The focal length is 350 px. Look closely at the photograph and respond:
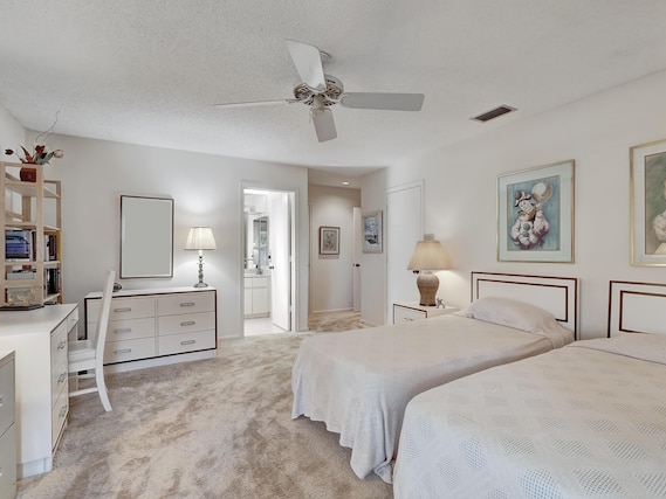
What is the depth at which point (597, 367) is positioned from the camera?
186 cm

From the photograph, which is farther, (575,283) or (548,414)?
(575,283)

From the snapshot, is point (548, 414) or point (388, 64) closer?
point (548, 414)

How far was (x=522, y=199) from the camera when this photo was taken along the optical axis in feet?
10.4

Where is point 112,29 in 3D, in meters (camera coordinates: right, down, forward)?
(-1.20, -1.20, 1.96)

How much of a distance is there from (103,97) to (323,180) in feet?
11.9

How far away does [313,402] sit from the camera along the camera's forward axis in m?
2.33

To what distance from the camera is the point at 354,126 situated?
11.3ft

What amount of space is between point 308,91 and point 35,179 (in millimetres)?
2223

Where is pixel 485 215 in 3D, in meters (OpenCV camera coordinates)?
(1.58, -0.35, 3.57)

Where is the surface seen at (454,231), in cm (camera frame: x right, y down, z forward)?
(139, -20, 393)

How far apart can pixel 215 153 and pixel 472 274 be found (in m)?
3.41

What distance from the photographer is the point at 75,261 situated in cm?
386

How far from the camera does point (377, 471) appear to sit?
6.08ft

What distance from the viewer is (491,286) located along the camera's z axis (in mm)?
3430

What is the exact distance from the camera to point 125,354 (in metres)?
3.55

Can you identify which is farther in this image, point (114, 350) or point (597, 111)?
point (114, 350)

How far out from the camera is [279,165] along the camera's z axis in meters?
4.99

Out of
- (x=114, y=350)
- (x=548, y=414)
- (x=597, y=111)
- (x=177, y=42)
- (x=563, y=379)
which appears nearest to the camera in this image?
(x=548, y=414)

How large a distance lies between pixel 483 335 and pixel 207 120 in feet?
9.95

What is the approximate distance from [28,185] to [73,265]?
146 centimetres

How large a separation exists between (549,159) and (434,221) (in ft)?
4.79

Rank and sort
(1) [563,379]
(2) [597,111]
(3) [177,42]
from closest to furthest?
(1) [563,379], (3) [177,42], (2) [597,111]
